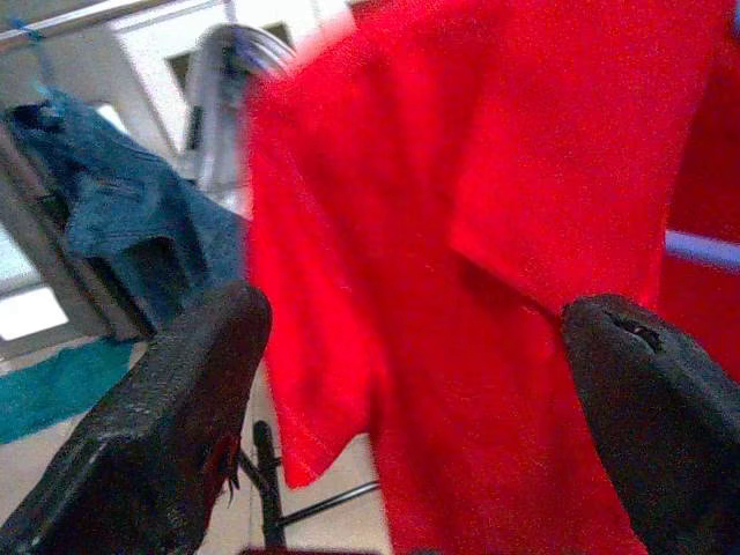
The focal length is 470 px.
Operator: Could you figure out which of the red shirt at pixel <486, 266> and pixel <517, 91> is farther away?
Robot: The red shirt at pixel <486, 266> sits farther back.
